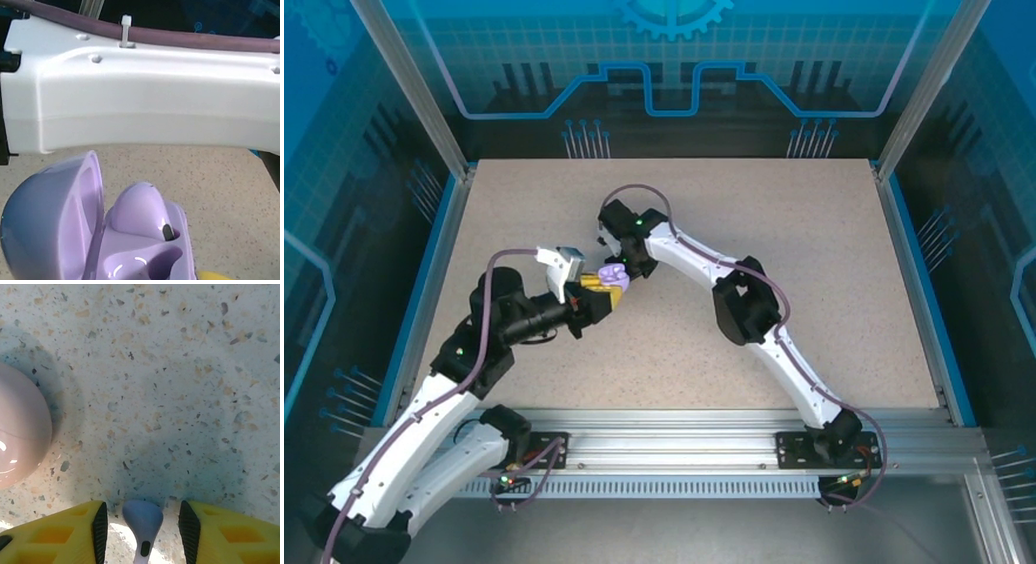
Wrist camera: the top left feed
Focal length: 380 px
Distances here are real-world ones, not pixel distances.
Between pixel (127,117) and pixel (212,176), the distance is 0.472m.
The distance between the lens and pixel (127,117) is 0.194m.
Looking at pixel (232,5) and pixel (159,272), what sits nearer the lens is pixel (159,272).
